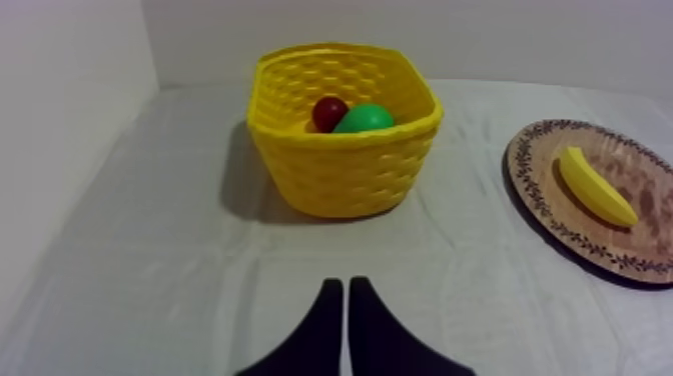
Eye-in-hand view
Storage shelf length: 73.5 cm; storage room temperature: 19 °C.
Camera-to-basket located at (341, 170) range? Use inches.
approx. 13.2 inches
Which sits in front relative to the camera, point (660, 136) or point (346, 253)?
point (346, 253)
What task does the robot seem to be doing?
It seems to be sorting or moving toy-like food items between a basket and a plate.
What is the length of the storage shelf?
The storage shelf is 73.5 cm long.
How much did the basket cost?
Can't tell from the photo.
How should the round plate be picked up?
Grip its rim and keep it level.
